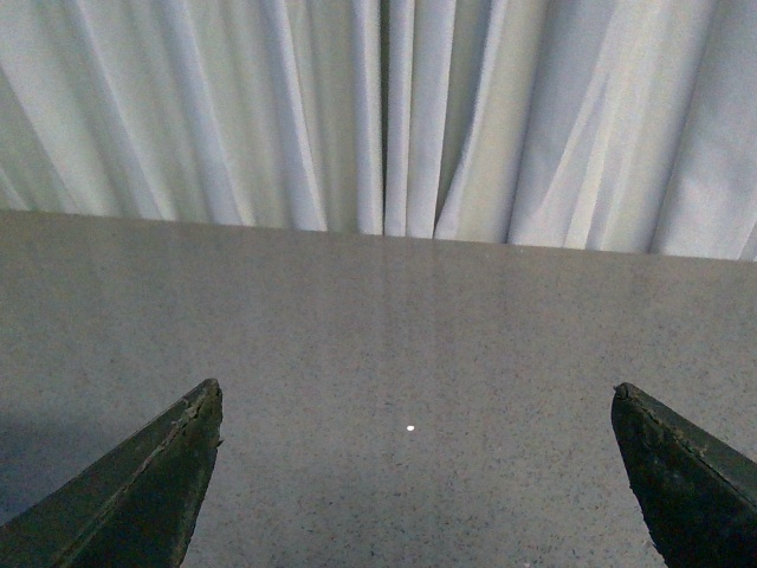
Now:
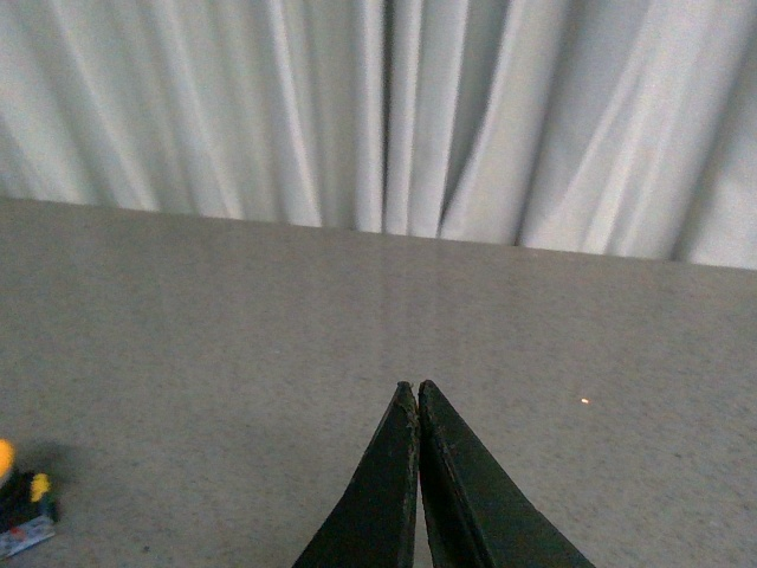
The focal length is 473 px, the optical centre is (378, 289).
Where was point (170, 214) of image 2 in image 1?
[188, 223]
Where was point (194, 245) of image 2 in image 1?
[210, 248]
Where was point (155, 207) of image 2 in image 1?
[174, 217]
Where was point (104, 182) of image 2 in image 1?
[126, 194]
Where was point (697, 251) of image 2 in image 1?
[668, 243]
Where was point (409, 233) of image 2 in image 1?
[408, 235]
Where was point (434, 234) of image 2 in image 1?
[430, 235]
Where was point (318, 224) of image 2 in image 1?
[324, 229]
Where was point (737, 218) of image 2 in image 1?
[701, 212]
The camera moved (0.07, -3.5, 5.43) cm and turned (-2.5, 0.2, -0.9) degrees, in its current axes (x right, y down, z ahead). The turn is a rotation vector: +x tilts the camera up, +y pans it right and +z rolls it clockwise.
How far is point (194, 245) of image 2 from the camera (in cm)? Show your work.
In image 1: (210, 248)
Lens distortion: small
With the camera's turn undone = (210, 248) rotated by (2.5, -0.2, 0.9) degrees = (208, 224)
Parallax in y = 224 - 245 = -21 px
Pixels from centre = 224 - 289 = -65 px
Depth = (focal length · move down - pixels from centre · move ahead) / parallax = (473 · (-3.5) - (-65) · 5.43) / (-21) = (-1655.5 - (-352.95)) / (-21) = -1302.55 / (-21) = 62.0 cm
